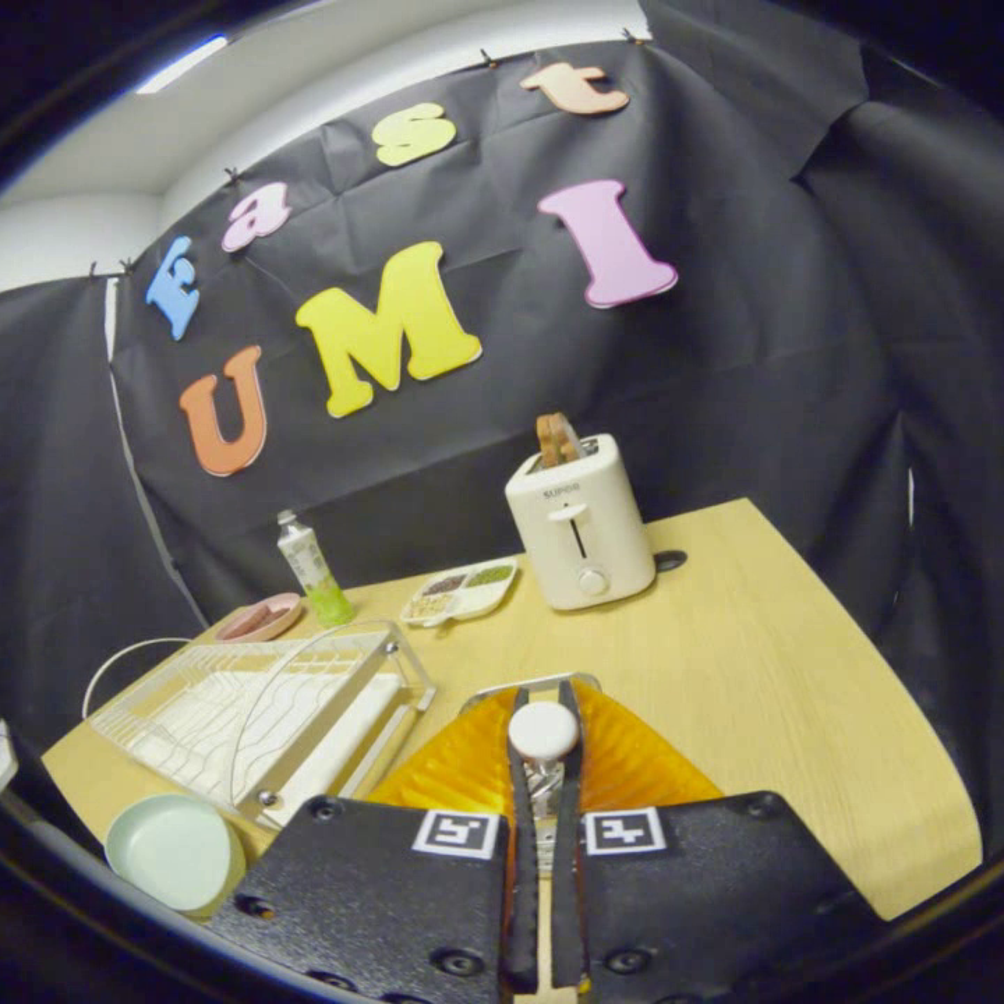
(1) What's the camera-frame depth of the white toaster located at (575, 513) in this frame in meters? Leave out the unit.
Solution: 0.400
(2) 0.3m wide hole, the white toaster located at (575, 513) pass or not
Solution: Yep
